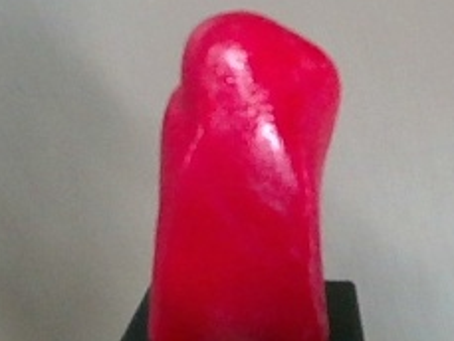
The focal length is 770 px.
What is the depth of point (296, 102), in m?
0.119
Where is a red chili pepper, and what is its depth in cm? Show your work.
Pixel: (238, 326)
Opposite edges: (153, 270), (321, 281)
Apparent size = sqrt((321 - 153)^2 + (281 - 270)^2) = 168 px
Real size ≈ 2.6 cm
Depth = focal length * real size / apparent size = 770 * 2.6 / 168 = 11.9 cm
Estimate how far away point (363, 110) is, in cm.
26.5
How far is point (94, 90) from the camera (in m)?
0.251
